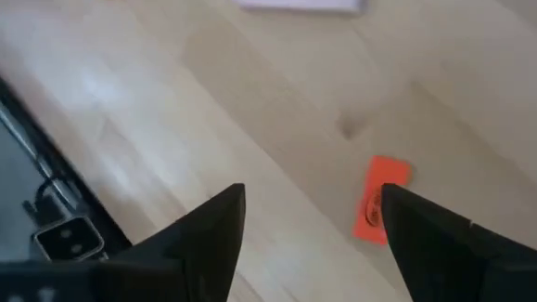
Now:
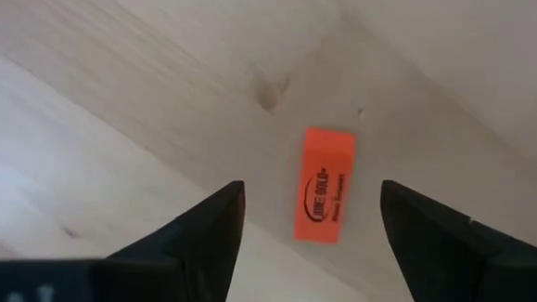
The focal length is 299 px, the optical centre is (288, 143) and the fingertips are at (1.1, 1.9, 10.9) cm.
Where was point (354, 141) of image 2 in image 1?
[407, 168]
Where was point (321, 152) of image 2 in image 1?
[381, 174]
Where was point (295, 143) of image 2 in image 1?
[364, 165]
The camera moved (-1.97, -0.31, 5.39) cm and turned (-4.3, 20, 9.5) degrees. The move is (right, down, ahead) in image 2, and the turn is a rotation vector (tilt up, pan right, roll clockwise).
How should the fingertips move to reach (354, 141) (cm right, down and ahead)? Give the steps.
In image 1: (407, 168)
Lens distortion: small
Without the rotation = (407, 168) rotated by (4.3, -20, -9.5) degrees = (298, 134)
Parallax in x = 298 - 354 = -56 px
Pixels from centre = 298 - 288 = 10 px
Depth = (focal length × move right - pixels from centre × move ahead) / parallax = (299 × (-1.97) - 10 × 5.39) / (-56) = (-589.03 - 53.9) / (-56) = -642.93 / (-56) = 11.5 cm
Right of the camera = (x - centre x) × depth / focal length = (354 - 288) × 11.5 / 299 = 2.5 cm
Down from the camera = (y - centre y) × depth / focal length = (141 - 143) × 11.5 / 299 = -0.1 cm
From the fingertips = (right, down, depth) - fingertips = (2.5, -0.1, 11.5) - (1.1, 1.9, 10.9) = (1.4, -2.0, 0.6) cm
Would the fingertips close on that exact spot? maybe
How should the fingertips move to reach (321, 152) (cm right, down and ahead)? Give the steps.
In image 1: (381, 174)
Lens distortion: small
Without the rotation = (381, 174) rotated by (4.3, -20, -9.5) degrees = (276, 144)
Parallax in x = 276 - 321 = -45 px
Pixels from centre = 276 - 288 = -12 px
Depth = (focal length × move right - pixels from centre × move ahead) / parallax = (299 × (-1.97) - (-12) × 5.39) / (-45) = (-589.03 - (-64.68)) / (-45) = -524.35 / (-45) = 11.7 cm
Right of the camera = (x - centre x) × depth / focal length = (321 - 288) × 11.7 / 299 = 1.3 cm
Down from the camera = (y - centre y) × depth / focal length = (152 - 143) × 11.7 / 299 = 0.4 cm
From the fingertips = (right, down, depth) - fingertips = (1.3, 0.4, 11.7) - (1.1, 1.9, 10.9) = (0.2, -1.5, 0.8) cm
Would the fingertips close on that exact spot? maybe
